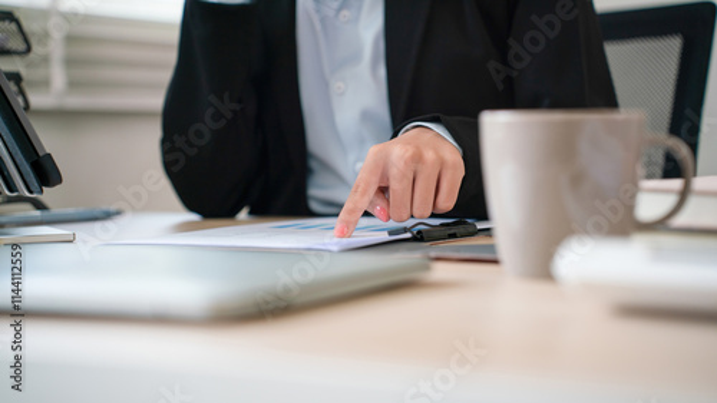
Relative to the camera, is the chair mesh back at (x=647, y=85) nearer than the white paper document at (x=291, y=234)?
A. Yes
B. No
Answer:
B.
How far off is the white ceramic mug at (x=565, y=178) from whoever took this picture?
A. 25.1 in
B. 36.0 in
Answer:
A.
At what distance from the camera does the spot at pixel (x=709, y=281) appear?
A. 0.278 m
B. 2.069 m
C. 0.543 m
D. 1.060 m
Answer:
C.
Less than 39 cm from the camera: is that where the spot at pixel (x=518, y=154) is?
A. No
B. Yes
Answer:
A.
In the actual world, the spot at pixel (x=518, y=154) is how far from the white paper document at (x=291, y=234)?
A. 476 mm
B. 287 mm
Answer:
B.
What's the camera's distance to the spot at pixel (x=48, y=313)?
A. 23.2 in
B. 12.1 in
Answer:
A.
